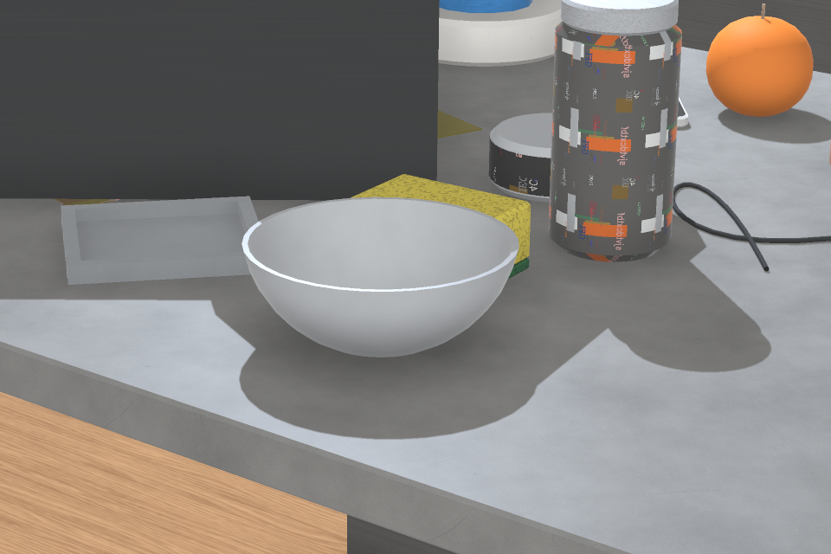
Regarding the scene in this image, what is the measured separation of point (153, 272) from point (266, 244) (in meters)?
0.092

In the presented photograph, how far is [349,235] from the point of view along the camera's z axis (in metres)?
1.190

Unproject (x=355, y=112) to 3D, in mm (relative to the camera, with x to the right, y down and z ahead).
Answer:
(-37, -100, 1327)

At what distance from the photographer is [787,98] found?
1499 millimetres

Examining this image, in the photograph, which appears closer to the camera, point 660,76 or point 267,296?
point 267,296

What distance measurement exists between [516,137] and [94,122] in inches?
10.25

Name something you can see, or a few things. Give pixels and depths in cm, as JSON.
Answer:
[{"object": "tray", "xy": [156, 239], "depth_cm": 127.1}]

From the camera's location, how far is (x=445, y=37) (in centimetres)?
163.8

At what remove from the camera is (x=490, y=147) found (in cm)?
137.1

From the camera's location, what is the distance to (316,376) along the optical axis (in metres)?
1.093

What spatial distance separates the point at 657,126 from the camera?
1.224 m

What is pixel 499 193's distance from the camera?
4.477 feet

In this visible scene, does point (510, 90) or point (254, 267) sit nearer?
point (254, 267)

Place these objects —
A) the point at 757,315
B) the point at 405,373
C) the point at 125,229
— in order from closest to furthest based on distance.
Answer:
1. the point at 405,373
2. the point at 757,315
3. the point at 125,229

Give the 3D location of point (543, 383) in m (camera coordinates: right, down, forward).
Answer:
(0.064, 0.053, 1.088)

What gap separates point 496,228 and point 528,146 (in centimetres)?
19.4

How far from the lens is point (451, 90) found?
1.582m

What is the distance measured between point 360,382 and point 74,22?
1.141 ft
